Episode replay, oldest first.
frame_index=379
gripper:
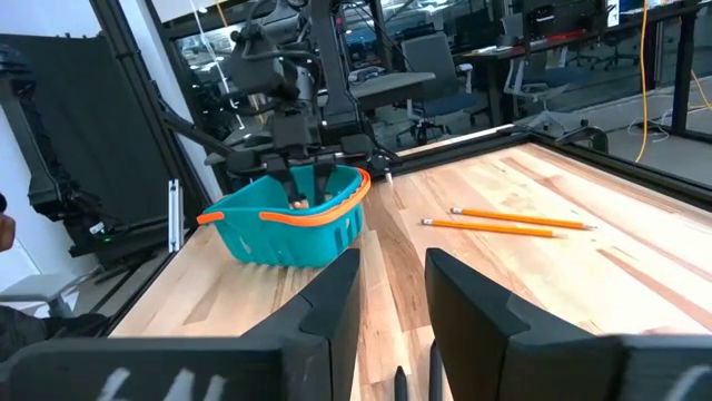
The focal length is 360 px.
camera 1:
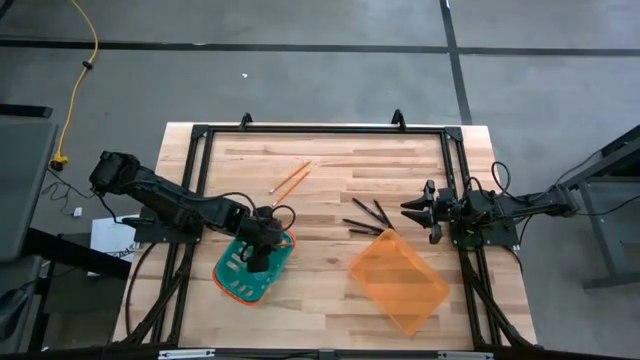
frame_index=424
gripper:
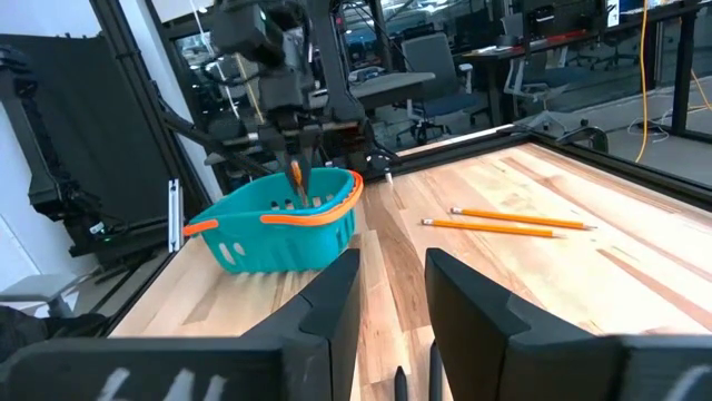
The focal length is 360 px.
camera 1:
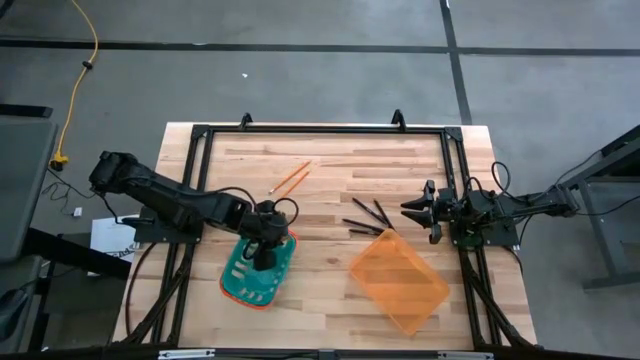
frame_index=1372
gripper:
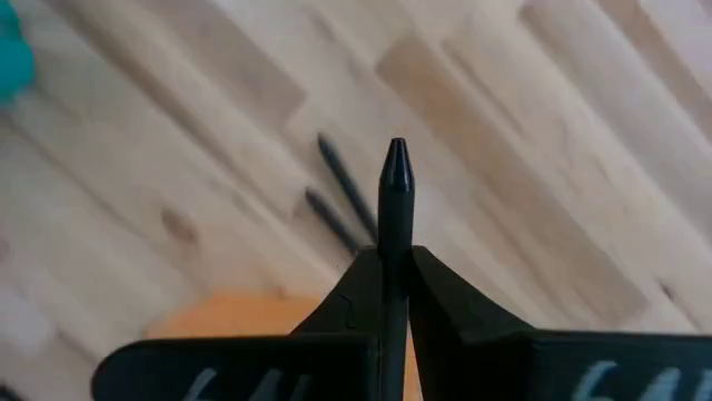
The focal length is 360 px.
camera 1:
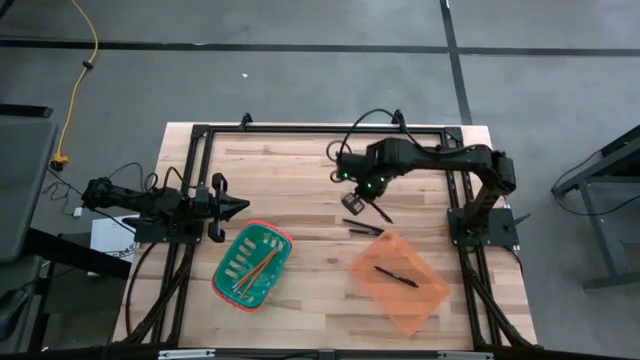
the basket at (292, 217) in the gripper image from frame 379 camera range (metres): 0.43
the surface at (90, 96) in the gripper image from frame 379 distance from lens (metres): 2.07
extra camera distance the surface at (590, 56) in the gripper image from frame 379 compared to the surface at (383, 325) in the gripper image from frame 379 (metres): 3.03
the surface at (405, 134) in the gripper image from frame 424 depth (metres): 3.54
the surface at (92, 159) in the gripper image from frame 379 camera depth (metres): 1.96
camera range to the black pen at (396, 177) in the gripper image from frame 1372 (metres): 0.09
